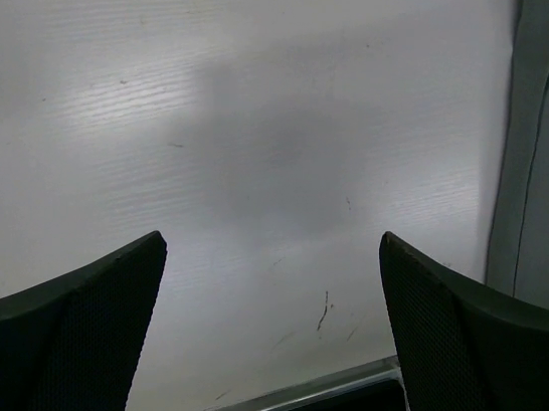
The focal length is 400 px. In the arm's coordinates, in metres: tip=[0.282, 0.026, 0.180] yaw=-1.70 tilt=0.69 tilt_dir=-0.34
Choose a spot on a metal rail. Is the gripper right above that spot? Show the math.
Metal rail: pixel (295, 406)
Spot straight below the gripper: (243, 171)
Offset right in the image ~ 0.043 m
Offset up in the image ~ -0.225 m
Image right, in the arm's axes = (cos(yaw), sin(yaw)) = (cos(-1.70), sin(-1.70)) = (-0.129, -0.992)
Image up, in the arm's axes = (-sin(yaw), cos(yaw)) = (0.992, -0.129)
Move = offset right * image right + offset up * image up = 0.043 * (-0.129, -0.992) + (-0.225) * (0.992, -0.129) = (-0.229, -0.014) m
Goal = tip + move = (0.282, 0.026) + (-0.229, -0.014) = (0.053, 0.012) m
Distance to move = sqrt((-0.229)**2 + (-0.014)**2) = 0.229 m
Lined up (within 0.02 m)? 0.229 >= 0.02, so no
